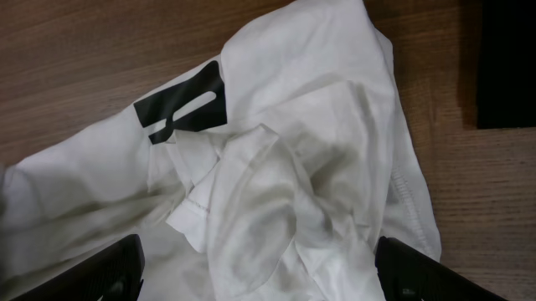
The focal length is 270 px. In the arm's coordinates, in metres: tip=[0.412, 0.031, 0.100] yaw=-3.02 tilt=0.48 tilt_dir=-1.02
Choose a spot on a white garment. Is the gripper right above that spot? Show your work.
White garment: pixel (281, 187)
Going straight down, the gripper lands at: (286, 214)
Offset right in the image ≈ -0.003 m
Offset up in the image ≈ 0.015 m
Image right, in the arm's axes = (cos(yaw), sin(yaw)) = (cos(-3.02), sin(-3.02)) = (-0.993, -0.121)
Image up, in the arm's axes = (-sin(yaw), cos(yaw)) = (0.121, -0.993)
Move = offset right × image right + offset up × image up = -0.003 × (-0.993, -0.121) + 0.015 × (0.121, -0.993) = (0.005, -0.015) m
Target = tip + move = (0.412, 0.031) + (0.005, -0.015) = (0.417, 0.016) m
Length of the move = √(0.005² + (-0.015)²) = 0.016 m
Lined up (within 0.02 m)? 0.016 < 0.02, so yes
